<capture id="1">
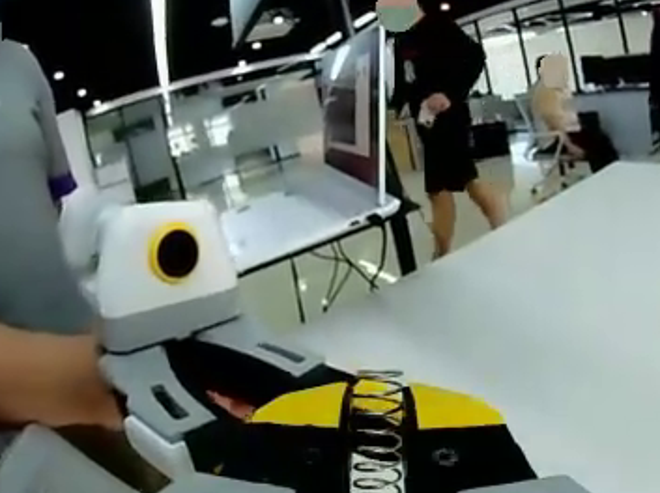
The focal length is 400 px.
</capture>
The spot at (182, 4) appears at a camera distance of 337.9 centimeters.
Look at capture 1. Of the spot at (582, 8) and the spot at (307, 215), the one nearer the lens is the spot at (307, 215).
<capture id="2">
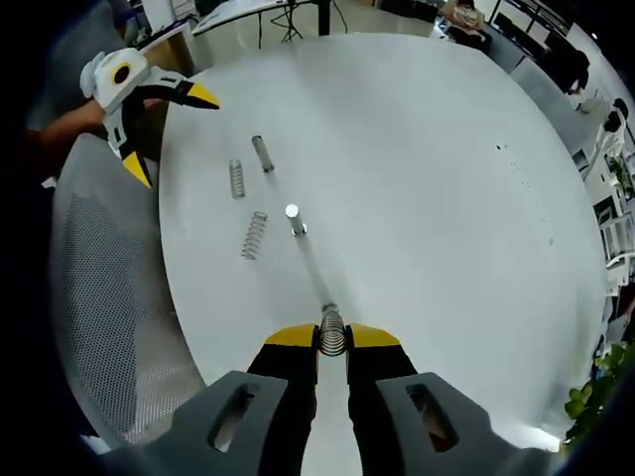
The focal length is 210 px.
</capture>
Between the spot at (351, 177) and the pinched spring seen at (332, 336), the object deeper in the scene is the spot at (351, 177).
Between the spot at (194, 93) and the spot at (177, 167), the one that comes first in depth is the spot at (194, 93).
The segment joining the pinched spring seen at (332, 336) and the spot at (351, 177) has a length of 19.0 centimeters.
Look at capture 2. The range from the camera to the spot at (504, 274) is 21.1 centimeters.
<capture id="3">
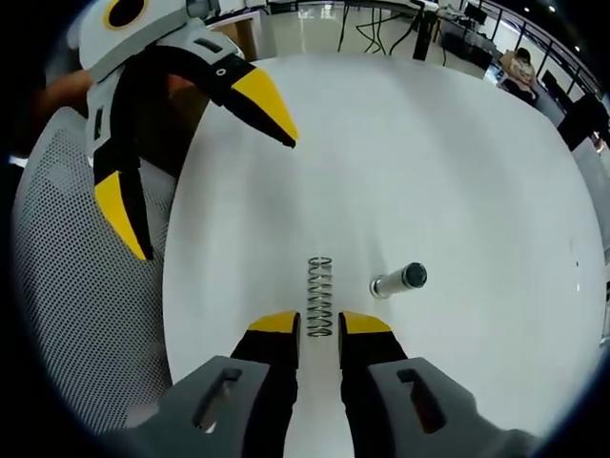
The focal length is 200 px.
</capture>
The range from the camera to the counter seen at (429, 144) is 17.7 centimeters.
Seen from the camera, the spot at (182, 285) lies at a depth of 13.3 centimeters.
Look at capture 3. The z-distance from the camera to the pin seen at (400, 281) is 7.9 centimeters.
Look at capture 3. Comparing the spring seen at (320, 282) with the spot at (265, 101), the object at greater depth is the spring seen at (320, 282).
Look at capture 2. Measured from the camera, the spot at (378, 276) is 21.3 centimeters away.
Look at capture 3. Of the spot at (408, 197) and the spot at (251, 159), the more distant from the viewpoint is the spot at (251, 159).
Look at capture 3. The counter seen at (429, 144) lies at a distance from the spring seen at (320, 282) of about 17.8 centimeters.
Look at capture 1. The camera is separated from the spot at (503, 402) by 33.4 centimeters.
